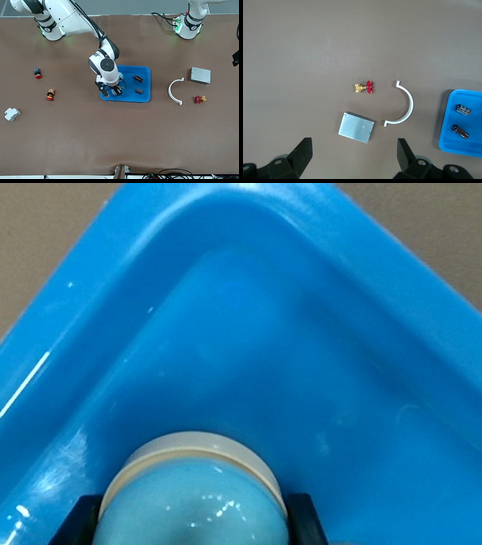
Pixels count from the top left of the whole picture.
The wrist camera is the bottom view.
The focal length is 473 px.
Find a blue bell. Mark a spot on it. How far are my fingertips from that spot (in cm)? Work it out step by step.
Where the fingertips would meet: at (194, 514), depth ~ 16.4 cm
Blue bell: at (194, 535), depth ~ 12.1 cm
Forward = object depth - fingertip depth = 12.1 - 16.4 = -4.3 cm
Right of the fingertips ~ 0.3 cm
Down from the fingertips ~ -1.0 cm
Straight-line distance = sqrt(forward**2 + right**2 + down**2) = sqrt((-4.3)**2 + 0.3**2 + (-1.0)**2) = 4.4 cm
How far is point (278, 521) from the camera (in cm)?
13.0
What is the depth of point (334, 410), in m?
0.151
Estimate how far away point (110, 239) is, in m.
0.114
